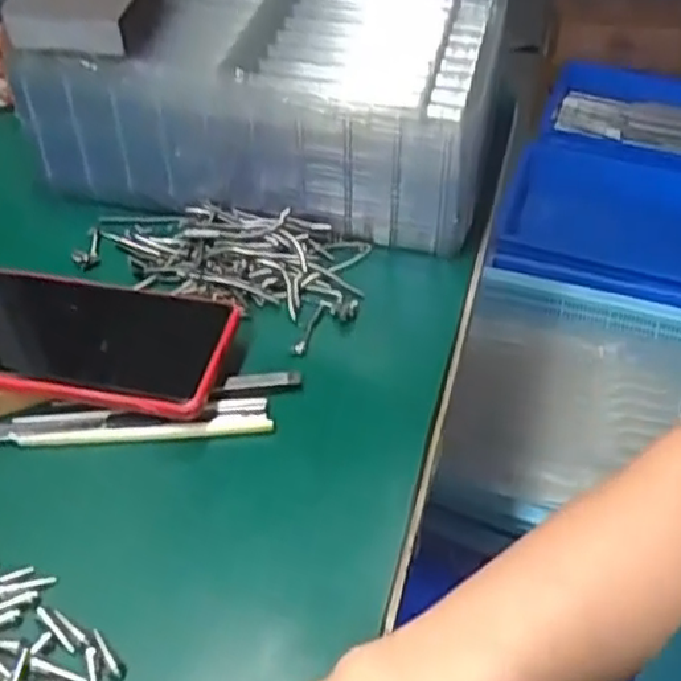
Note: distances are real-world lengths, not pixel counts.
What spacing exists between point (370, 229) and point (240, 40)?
132 mm

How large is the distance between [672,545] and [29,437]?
294mm

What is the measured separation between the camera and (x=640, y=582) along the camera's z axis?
32.0cm

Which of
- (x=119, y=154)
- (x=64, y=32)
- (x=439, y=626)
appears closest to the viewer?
(x=439, y=626)

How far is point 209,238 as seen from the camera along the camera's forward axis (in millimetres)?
511

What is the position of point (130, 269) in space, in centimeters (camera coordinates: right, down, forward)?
(-12.4, -4.2, 52.0)

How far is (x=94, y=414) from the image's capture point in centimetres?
43.7

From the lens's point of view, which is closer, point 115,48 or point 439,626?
point 439,626

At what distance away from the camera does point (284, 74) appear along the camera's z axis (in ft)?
1.609

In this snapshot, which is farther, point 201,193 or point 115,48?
point 201,193

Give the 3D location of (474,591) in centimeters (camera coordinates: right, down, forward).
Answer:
(5.0, 9.4, 33.3)

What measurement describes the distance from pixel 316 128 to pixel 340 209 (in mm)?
56

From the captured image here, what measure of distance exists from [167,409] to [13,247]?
1.023 feet

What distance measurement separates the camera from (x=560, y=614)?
31.9 centimetres

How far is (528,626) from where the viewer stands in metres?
0.318

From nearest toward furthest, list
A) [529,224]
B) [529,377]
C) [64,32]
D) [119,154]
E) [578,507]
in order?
[578,507] → [64,32] → [119,154] → [529,377] → [529,224]

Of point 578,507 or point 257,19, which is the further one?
point 257,19

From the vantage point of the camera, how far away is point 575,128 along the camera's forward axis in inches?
65.29

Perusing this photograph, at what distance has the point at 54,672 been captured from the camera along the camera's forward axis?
1.157ft

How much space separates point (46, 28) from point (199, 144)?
0.101m

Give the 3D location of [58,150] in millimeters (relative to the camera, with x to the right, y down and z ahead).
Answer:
(-169, -114, 528)

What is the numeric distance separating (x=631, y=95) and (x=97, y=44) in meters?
1.446

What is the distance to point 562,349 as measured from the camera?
0.857m
